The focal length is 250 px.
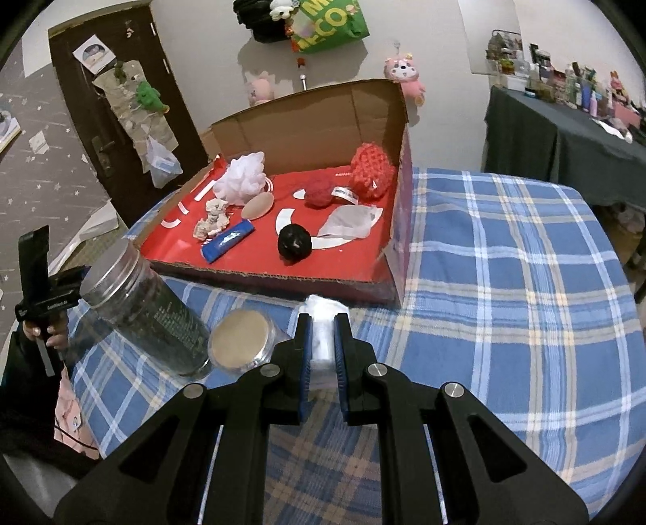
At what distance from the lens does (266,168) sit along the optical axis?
1.453ft

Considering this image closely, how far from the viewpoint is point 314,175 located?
1.311ft

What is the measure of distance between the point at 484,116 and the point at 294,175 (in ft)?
3.571

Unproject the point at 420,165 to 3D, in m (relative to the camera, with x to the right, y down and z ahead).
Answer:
(0.541, -0.498, 1.208)

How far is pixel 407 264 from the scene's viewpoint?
209 millimetres

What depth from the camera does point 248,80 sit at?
1132 mm

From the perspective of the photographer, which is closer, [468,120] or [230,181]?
[230,181]

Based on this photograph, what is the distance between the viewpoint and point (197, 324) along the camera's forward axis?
0.616 ft

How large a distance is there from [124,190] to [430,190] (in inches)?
59.16

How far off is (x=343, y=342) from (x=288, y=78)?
1.403 metres

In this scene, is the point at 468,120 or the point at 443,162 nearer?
the point at 468,120

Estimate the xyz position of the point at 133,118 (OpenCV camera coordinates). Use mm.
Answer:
(-1096, -814, 978)

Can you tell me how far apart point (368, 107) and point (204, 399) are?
1.213ft

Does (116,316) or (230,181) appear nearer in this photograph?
(116,316)

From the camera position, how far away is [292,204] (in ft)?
1.133

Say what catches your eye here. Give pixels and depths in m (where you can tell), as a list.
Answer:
- mesh pouf (242, 178)
- knitted ball (372, 172): 0.281 m
- pompom (296, 243): 0.241 m
- short jar (242, 341): 0.115 m
- tall jar (149, 311): 0.139 m
- cardboard box (307, 121): 0.354 m

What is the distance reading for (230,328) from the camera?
0.123 metres

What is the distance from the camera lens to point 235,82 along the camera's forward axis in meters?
1.156
